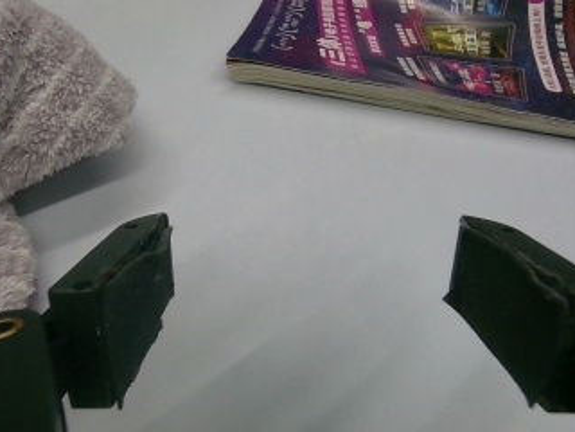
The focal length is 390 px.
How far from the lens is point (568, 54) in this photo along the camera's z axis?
0.905 ft

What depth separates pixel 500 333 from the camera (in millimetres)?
82

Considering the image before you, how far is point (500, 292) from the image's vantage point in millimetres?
81

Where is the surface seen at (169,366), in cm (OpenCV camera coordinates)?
(-3.8, 4.8, 12.3)

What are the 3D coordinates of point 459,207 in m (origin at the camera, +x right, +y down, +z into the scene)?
(0.081, -0.004, 0.188)

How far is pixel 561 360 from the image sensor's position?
0.067 meters

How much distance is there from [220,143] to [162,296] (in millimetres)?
123

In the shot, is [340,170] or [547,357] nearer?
[547,357]

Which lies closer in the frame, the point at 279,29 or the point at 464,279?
the point at 464,279

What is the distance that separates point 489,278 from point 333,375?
0.065 metres

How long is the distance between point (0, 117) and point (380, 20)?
0.883 ft

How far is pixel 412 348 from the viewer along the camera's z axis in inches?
5.42

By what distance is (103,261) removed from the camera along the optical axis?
7.2 cm

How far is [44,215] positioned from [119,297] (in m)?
0.111

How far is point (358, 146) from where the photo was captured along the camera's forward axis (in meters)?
0.210

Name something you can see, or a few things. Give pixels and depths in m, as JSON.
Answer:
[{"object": "magazine", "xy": [469, 54], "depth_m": 0.277}]

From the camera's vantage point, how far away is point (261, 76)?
23.5cm

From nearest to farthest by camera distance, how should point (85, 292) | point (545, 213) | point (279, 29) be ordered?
point (85, 292) → point (545, 213) → point (279, 29)
